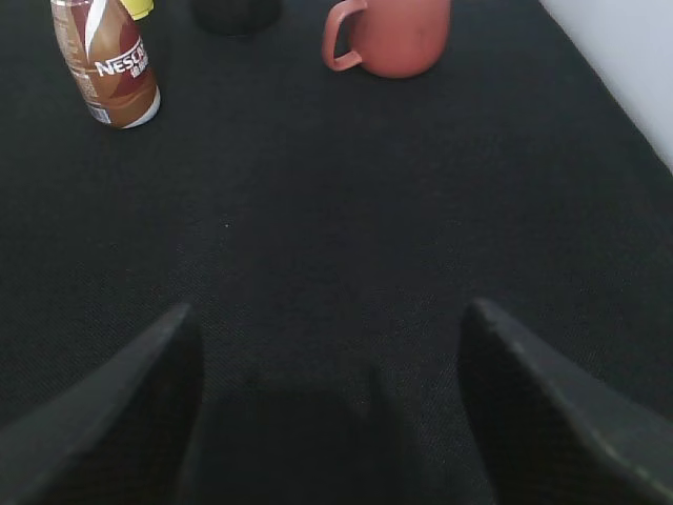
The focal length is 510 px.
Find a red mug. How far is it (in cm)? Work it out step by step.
Location: (394, 35)
Edges: (323, 38), (447, 38)
Apparent span = 447 - 323 = 124 px
Real span ≈ 9.5 cm
Depth = focal length × real span / apparent span = 510 × 9.5 / 124 = 39.1 cm
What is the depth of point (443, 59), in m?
0.413
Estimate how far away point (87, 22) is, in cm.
30.1
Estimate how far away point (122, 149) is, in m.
0.351
